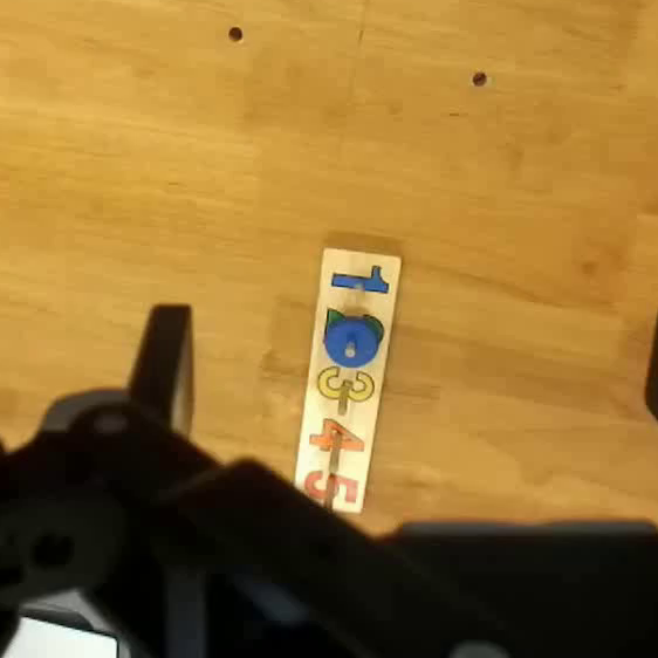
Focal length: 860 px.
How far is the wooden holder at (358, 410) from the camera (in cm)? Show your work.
Real size: about 5.5 cm
Edges: (307, 376), (381, 385)
Apparent size = sqrt((381 - 307)^2 + (385 - 376)^2) = 75 px
Distance = focal length * real size / apparent size = 860 * 5.5 / 75 = 63.1 cm
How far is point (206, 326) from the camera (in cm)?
63.5
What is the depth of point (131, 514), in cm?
10.1
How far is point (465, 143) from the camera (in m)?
0.561
